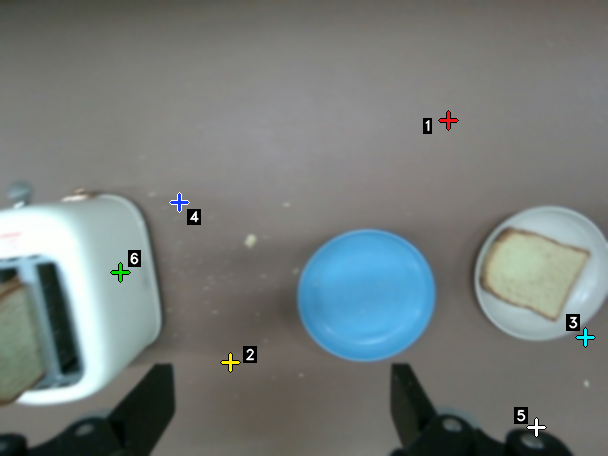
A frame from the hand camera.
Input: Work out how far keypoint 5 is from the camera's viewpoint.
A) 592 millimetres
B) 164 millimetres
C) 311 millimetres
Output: A)
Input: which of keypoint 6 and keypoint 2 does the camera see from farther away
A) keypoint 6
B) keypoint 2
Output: B)
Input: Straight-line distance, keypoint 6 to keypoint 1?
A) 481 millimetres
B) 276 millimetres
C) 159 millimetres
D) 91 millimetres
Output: A)
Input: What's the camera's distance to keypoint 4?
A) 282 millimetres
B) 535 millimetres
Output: B)
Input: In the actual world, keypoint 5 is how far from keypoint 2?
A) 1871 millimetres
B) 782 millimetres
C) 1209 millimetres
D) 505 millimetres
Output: D)
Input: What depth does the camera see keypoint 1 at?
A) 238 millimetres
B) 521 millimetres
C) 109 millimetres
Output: B)
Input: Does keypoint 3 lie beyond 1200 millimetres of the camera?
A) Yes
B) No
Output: B)
